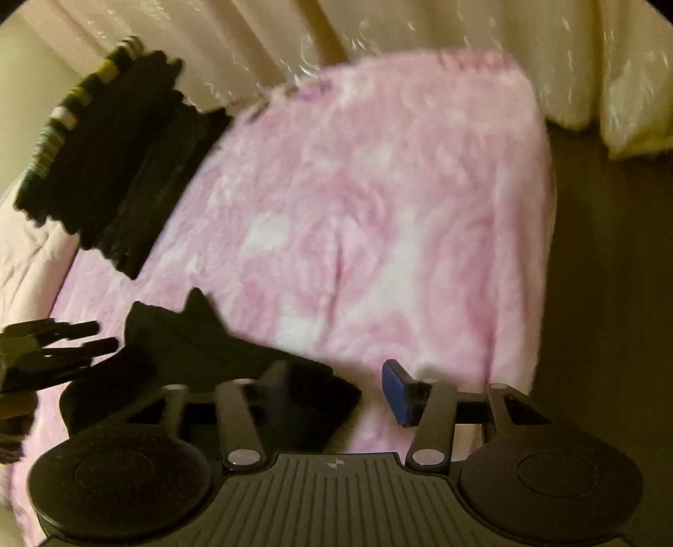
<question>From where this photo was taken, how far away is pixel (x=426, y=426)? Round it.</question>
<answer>~3 inches</answer>
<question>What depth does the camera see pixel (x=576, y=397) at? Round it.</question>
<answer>~19 inches</answer>
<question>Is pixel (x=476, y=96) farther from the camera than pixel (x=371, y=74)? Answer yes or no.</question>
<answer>No</answer>
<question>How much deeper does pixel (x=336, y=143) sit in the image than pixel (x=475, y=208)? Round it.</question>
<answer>~4 inches</answer>
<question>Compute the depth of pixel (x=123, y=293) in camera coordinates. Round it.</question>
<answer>~16 inches</answer>
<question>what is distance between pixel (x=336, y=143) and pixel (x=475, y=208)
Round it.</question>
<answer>~7 inches</answer>
